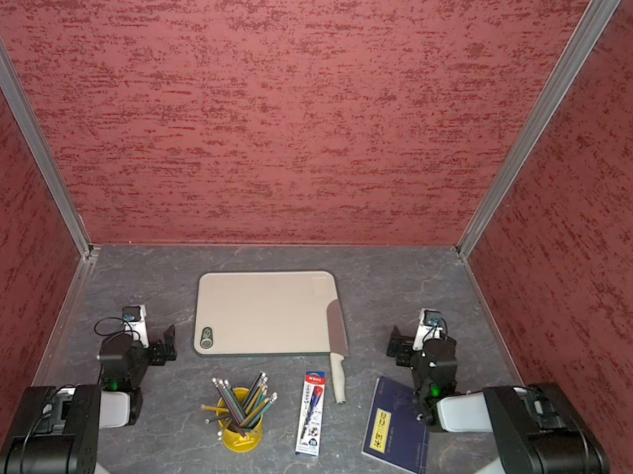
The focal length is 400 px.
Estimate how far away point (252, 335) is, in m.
1.020
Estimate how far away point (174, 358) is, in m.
0.885
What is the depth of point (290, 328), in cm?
103.4
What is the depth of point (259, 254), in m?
1.217
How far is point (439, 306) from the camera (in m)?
1.099
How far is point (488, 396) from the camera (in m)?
0.526
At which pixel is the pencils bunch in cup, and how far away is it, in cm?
(240, 418), 81.6 cm
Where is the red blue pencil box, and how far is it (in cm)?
(312, 398), 90.7 cm
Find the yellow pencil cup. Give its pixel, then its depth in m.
(233, 439), 0.783 m
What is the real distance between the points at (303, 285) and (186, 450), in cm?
52.6
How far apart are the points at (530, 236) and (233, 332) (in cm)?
78.3
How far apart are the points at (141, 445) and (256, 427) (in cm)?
27.3
